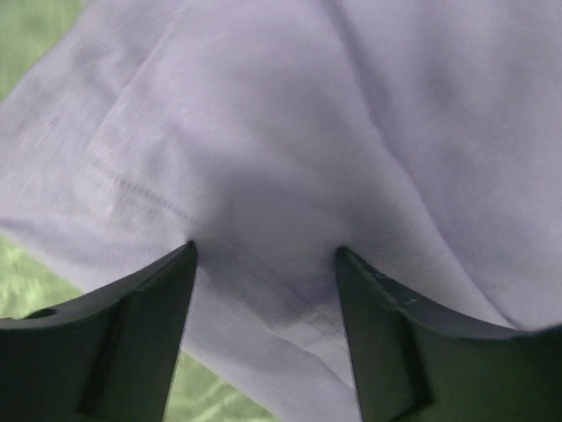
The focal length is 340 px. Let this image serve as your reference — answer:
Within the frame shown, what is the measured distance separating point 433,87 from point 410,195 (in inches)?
1.59

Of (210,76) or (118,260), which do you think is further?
(118,260)

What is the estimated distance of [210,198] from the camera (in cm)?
14.2

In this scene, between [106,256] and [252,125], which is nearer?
[252,125]

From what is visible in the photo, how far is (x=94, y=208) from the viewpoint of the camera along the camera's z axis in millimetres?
152

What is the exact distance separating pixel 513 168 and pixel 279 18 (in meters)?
0.10

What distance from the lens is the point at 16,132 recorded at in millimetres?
142

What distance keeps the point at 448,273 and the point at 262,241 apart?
8.1cm

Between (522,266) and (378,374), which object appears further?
(522,266)

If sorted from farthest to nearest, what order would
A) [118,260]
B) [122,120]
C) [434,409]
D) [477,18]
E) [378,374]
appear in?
1. [118,260]
2. [122,120]
3. [477,18]
4. [378,374]
5. [434,409]

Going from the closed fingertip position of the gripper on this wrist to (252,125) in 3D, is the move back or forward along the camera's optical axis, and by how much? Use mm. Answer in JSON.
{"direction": "back", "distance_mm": 20}

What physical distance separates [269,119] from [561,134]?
0.350 feet

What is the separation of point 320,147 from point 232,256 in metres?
0.06

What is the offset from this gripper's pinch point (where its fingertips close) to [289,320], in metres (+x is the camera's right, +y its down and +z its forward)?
(0.010, 0.033, 0.013)

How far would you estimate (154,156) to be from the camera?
0.14m

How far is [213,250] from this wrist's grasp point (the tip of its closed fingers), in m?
0.02

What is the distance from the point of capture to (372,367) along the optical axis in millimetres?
94

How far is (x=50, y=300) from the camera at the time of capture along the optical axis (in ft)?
0.60

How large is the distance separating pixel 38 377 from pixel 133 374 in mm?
34

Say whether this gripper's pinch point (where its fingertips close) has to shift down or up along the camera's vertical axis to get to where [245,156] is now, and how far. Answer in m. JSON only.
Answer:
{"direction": "up", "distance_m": 0.040}

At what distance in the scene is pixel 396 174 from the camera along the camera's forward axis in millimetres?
133

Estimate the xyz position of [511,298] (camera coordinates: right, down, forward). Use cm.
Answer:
(10.6, 3.9, 15.5)

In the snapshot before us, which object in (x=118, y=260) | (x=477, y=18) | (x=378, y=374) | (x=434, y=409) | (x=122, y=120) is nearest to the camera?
(x=434, y=409)

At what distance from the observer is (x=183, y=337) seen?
17.5 centimetres

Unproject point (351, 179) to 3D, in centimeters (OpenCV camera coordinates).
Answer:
(2.8, -1.3, 13.4)

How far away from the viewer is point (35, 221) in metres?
0.16

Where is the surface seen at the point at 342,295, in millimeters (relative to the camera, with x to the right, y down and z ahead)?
(25, 33, 138)
